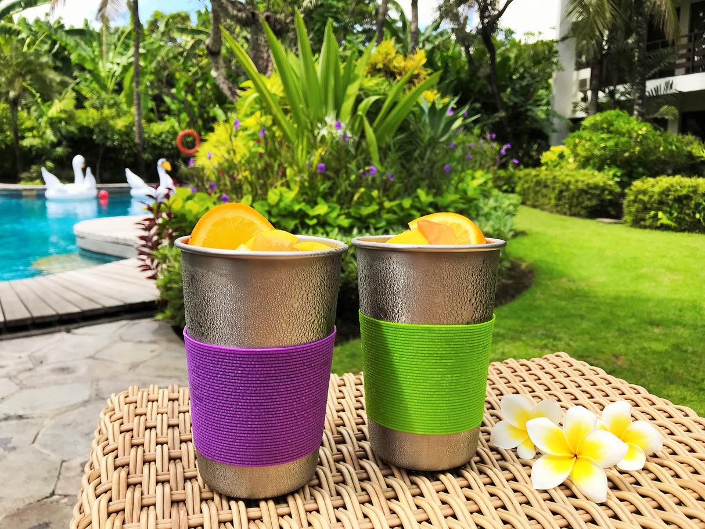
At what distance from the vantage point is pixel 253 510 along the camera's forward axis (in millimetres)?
491

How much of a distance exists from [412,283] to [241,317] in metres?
0.17

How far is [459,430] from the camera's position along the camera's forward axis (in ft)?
1.80

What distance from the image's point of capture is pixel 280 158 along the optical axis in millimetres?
2629

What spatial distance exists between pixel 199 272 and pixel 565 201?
6.77m

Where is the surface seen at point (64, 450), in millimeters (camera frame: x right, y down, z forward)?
(-912, 591, 1629)

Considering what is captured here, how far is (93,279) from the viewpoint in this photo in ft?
11.7

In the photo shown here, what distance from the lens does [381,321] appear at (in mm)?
532

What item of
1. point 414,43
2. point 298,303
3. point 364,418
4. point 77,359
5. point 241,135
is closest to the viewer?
point 298,303

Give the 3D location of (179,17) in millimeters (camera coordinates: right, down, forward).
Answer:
(-4811, -6866, 14258)

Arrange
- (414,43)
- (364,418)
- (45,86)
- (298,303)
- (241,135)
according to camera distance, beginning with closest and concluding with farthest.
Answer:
(298,303), (364,418), (241,135), (414,43), (45,86)

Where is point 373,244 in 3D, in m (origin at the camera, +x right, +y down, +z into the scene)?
(0.02, -0.02, 0.51)

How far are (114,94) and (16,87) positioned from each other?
2.57 meters

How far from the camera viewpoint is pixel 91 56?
1622cm

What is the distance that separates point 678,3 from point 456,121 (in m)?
8.70

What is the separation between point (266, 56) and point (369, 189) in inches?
113

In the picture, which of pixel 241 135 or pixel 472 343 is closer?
pixel 472 343

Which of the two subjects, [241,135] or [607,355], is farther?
[241,135]

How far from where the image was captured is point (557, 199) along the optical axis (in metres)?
6.74

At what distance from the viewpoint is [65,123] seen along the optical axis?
14.2 meters

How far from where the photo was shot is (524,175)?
25.2 ft

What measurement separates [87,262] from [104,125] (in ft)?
34.2

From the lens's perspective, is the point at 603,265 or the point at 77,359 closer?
the point at 77,359
